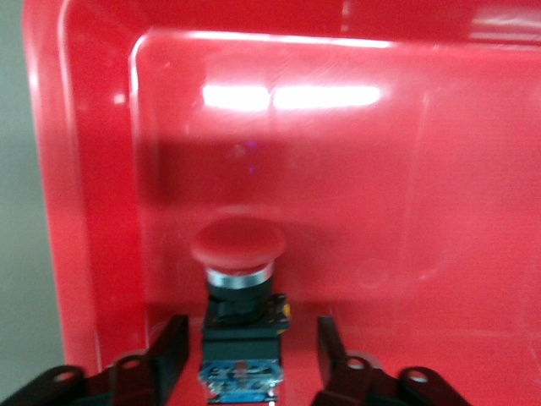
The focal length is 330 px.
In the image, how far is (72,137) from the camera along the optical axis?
0.370 ft

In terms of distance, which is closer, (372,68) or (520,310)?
(372,68)

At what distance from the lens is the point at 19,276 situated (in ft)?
0.502

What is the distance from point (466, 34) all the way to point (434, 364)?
6.44 inches

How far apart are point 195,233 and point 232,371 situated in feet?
0.204

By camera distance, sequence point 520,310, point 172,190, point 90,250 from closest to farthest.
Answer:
point 90,250 < point 172,190 < point 520,310

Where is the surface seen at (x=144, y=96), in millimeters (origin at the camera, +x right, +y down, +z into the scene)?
(-54, -47, 137)

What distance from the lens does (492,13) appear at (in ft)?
0.418

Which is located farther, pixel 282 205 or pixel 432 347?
pixel 432 347

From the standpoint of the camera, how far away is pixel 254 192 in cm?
15.0

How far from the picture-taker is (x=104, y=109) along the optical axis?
0.411ft

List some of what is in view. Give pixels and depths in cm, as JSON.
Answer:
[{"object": "red button", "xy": [238, 292], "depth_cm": 13.0}]

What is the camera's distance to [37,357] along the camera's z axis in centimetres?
16.3

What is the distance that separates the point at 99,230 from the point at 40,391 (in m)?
0.055

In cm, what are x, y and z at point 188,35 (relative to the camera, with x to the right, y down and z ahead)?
(-3.4, -7.0, 13.3)

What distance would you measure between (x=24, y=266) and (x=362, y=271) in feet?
0.527

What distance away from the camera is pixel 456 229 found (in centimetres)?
15.9

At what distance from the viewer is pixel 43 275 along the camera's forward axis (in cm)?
15.4
